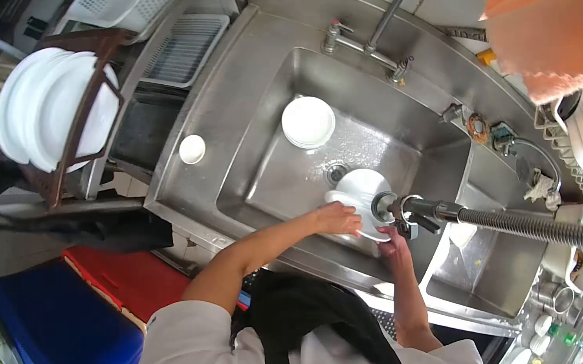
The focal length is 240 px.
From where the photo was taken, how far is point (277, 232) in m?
0.486

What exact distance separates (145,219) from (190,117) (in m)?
0.321

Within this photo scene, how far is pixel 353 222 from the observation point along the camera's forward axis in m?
0.582

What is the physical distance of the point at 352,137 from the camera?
3.252 feet

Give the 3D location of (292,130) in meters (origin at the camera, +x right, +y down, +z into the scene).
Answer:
(0.002, -0.186, 0.863)

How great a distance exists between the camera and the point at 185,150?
1.921 feet

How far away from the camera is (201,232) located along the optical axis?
574mm

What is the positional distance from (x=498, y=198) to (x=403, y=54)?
931 mm

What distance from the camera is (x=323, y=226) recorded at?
1.823 ft

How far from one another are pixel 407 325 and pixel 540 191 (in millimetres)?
787

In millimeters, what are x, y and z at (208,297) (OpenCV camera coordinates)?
(-113, 148, 278)

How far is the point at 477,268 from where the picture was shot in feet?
3.038

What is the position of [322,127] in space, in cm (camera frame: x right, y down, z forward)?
(11.2, -20.0, 85.8)

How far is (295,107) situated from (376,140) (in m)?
0.376

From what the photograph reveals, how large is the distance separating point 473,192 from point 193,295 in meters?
1.252

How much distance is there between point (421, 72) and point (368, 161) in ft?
1.547

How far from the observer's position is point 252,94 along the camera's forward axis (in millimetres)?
626

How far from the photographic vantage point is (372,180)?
89.1 cm
